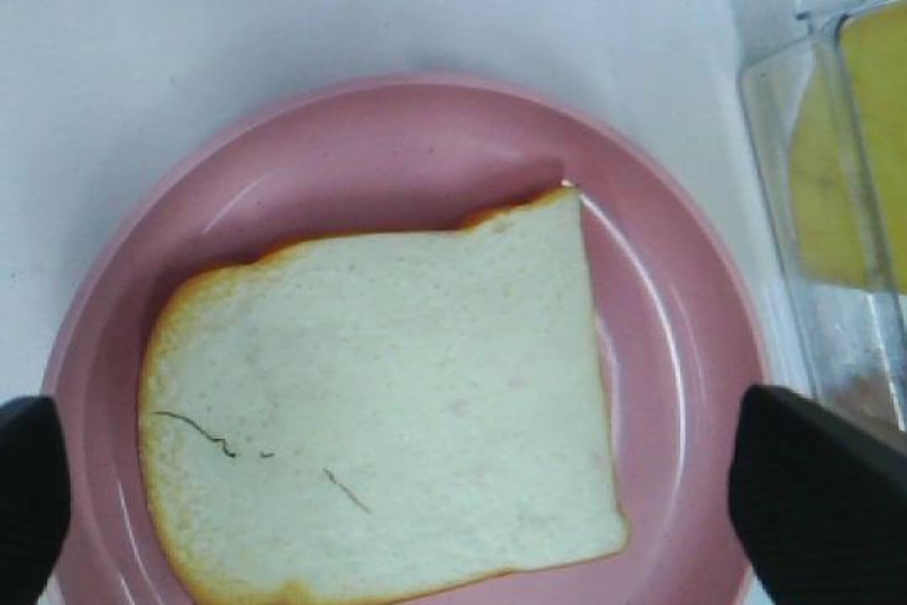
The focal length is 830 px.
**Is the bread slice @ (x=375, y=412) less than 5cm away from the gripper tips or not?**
No.

